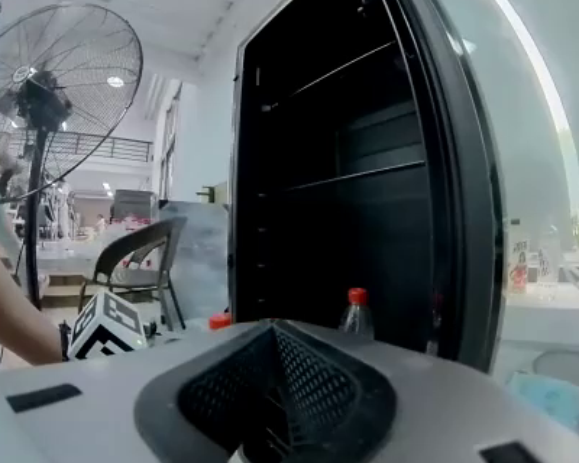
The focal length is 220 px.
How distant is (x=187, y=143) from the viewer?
2814 millimetres

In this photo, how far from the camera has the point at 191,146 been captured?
2.616 meters

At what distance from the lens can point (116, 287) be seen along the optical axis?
2.479 ft

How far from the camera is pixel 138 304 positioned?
158.9 cm

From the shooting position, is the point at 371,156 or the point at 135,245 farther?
the point at 135,245

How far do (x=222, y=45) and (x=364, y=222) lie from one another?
9.182 feet

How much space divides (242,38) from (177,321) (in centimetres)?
257.1

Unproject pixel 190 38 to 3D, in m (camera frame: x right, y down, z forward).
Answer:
(-1.241, -2.473, 2.037)

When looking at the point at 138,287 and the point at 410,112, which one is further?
the point at 138,287

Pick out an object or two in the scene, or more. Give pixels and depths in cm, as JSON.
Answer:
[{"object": "red cap", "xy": [358, 294], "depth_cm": 37.6}]

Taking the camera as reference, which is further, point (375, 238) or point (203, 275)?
point (203, 275)

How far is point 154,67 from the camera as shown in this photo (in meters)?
2.109

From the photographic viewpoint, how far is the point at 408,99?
0.447 m

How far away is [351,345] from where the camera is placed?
89 mm

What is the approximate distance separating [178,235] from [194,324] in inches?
27.09

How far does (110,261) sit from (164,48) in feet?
10.094

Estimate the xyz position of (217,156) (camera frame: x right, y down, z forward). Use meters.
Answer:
(-0.676, -0.706, 1.932)

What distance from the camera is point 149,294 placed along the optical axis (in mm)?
1718
